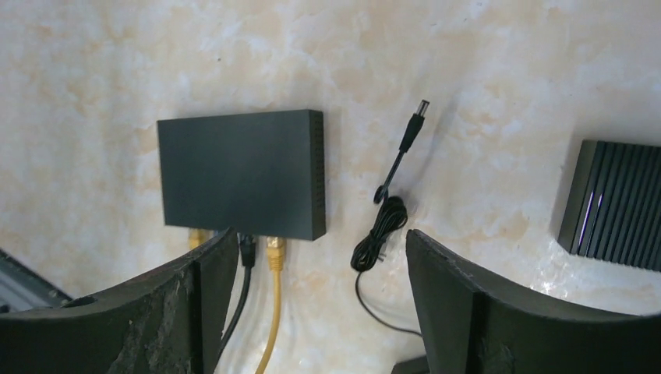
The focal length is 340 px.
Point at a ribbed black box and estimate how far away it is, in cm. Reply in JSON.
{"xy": [616, 202], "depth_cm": 18.1}
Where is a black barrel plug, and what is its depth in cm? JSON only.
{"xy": [413, 128], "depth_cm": 22.8}
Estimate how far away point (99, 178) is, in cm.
39.0
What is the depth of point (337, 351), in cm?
29.0
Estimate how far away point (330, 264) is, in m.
0.28
